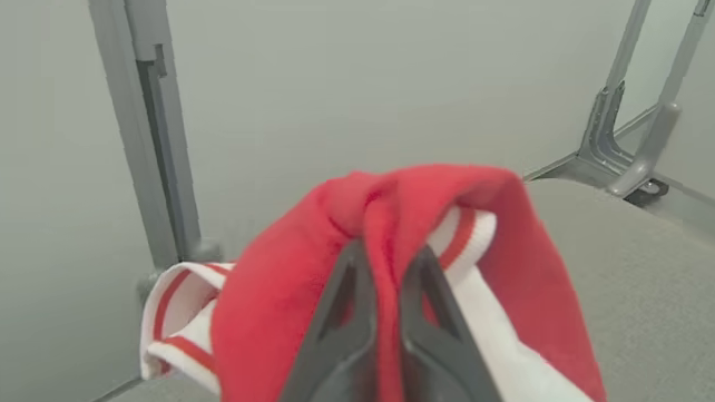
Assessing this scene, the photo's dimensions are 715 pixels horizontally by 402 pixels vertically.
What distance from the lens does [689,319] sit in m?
0.485

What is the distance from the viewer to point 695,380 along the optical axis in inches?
16.92

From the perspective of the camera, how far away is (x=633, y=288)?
518 millimetres

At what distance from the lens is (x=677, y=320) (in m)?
0.485

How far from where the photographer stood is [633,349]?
17.95 inches

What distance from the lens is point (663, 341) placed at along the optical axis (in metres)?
0.465

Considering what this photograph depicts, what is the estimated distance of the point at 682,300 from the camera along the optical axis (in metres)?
0.508
